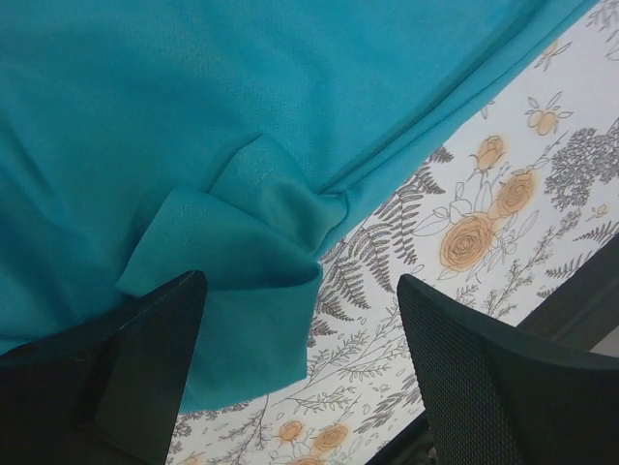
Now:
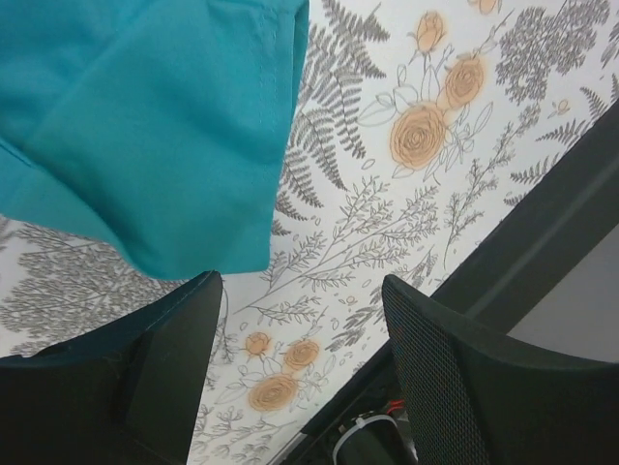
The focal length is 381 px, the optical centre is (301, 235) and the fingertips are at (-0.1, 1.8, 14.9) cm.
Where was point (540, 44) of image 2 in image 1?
[588, 158]
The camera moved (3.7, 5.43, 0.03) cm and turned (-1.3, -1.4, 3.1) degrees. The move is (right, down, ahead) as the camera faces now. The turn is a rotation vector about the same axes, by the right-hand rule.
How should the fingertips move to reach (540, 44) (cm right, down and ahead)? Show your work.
In image 1: (588, 158)
Lens distortion: small
With the camera's turn undone = (588, 158) rotated by (1.3, 1.4, -3.1) degrees = (600, 131)
Parallax in y = 131 − 44 = 87 px
Pixels from centre = 131 − 235 = -104 px
Depth = (focal length × move down − pixels from centre × move ahead) / parallax = (381 × 5.43 − (-104) × 0.03) / 87 = (2068.83 − (-3.12)) / 87 = 2071.95 / 87 = 23.8 cm
Right of the camera ≈ 15.1 cm
Down from the camera ≈ -12.2 cm
Offset = (right, down, depth) − fingertips = (15.1, -12.2, 23.8) − (-0.1, 1.8, 14.9) = (15.2, -14.0, 8.9) cm
Would closing now pinch that exact spot? no
